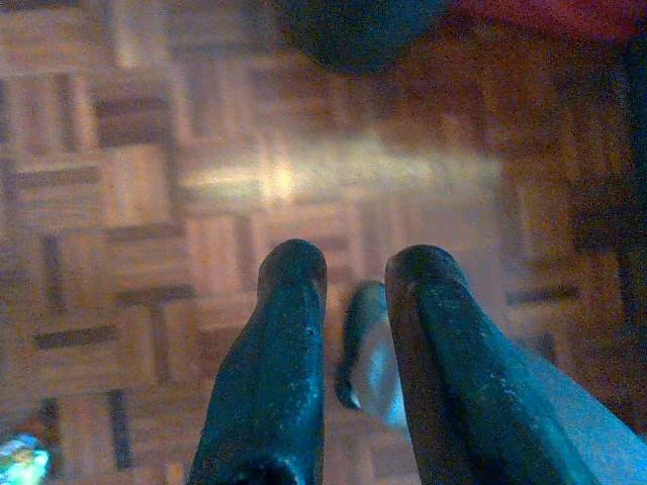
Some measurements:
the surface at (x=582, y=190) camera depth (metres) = 0.675
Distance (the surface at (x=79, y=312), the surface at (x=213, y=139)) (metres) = 0.336
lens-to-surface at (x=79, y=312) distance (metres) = 0.622
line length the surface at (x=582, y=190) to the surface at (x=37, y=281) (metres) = 0.877
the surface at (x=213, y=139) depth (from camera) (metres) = 0.637
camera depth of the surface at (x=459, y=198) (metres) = 0.661
